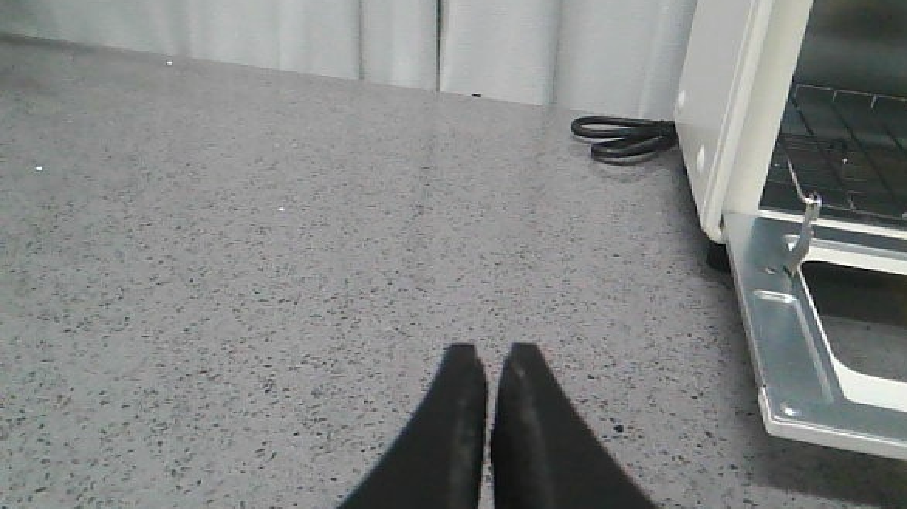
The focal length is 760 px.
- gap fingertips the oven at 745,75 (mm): 296
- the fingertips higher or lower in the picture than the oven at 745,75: lower
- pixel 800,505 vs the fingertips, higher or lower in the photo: lower
